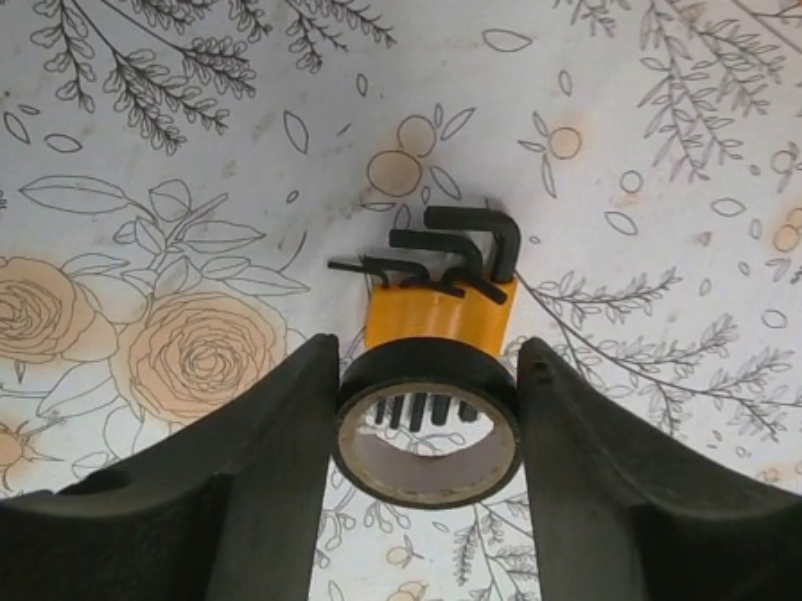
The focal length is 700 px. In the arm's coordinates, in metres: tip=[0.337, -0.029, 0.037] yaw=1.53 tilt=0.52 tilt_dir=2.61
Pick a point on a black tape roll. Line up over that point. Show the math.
Black tape roll: at (420, 365)
Spot straight below the gripper: (424, 348)
Error right in the picture ≈ -0.003 m
Error up in the picture ≈ 0.004 m
Picture right, in the arm's axes = (cos(yaw), sin(yaw)) = (cos(1.53), sin(1.53)) = (0.041, 0.999)
Picture up, in the arm's axes = (-sin(yaw), cos(yaw)) = (-0.999, 0.041)
Move = error right × picture right + error up × picture up = -0.003 × (0.041, 0.999) + 0.004 × (-0.999, 0.041) = (-0.004, -0.003) m
New position = tip + move = (0.337, -0.029) + (-0.004, -0.003) = (0.333, -0.032) m
Distance to move = √((-0.004)² + (-0.003)²) = 0.005 m
Lined up before the move (within 0.02 m)? 0.005 < 0.02, so yes
